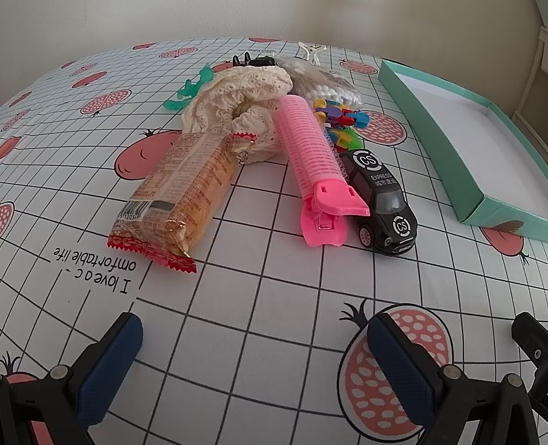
Would you say the point at [224, 27] or the snack packet located at [178, 190] is farther from the camera?
(1) the snack packet located at [178, 190]
(2) the point at [224, 27]
Answer: (2)
I want the one farther from the camera, the point at [238, 434] or the point at [270, 295].
(1) the point at [270, 295]
(2) the point at [238, 434]
Answer: (1)
Tell me if the point at [85, 212] is beyond 300 millimeters from the camera.
(1) No
(2) Yes
Answer: (1)
please estimate depth for the point at [83, 326]
(1) 99 millimeters
(2) 178 millimeters
(3) 56 millimeters
(4) 31 millimeters
Answer: (1)
